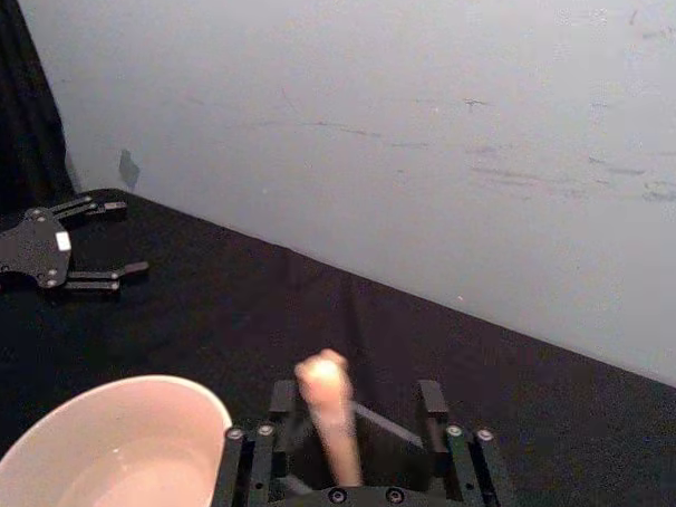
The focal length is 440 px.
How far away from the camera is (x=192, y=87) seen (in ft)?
1.962

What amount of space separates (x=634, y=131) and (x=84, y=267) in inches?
24.72

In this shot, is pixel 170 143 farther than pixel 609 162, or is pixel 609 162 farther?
pixel 170 143

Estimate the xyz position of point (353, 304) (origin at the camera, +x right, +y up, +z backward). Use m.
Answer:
(0.017, -0.057, -0.492)

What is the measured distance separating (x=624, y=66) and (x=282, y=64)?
0.333 metres

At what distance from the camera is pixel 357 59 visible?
442 mm

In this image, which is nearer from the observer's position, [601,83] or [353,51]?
[601,83]

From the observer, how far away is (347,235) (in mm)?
545

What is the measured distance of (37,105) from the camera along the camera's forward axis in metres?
0.810

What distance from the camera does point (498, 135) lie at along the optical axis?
393 mm

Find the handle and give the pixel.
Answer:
[326, 405]

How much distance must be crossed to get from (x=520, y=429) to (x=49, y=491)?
33.0 centimetres

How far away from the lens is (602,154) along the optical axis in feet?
1.154

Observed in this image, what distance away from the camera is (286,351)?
0.429m

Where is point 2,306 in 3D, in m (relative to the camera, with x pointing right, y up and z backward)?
(-0.386, -0.061, -0.498)

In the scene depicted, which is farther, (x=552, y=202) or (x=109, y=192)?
(x=109, y=192)

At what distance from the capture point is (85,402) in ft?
0.940

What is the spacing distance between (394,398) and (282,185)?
1.037 feet
